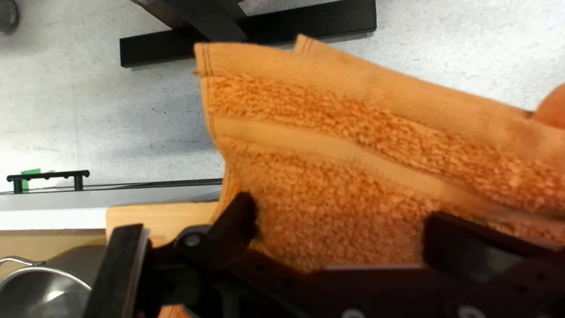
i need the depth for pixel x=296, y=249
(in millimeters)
About 126 millimeters
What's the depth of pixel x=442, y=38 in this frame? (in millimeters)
About 685 millimeters
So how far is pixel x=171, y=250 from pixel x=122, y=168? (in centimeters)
About 83.1 centimeters
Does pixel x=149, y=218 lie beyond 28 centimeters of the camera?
No
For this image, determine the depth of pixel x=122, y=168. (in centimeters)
About 84.5 centimeters
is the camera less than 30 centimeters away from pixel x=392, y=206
Yes
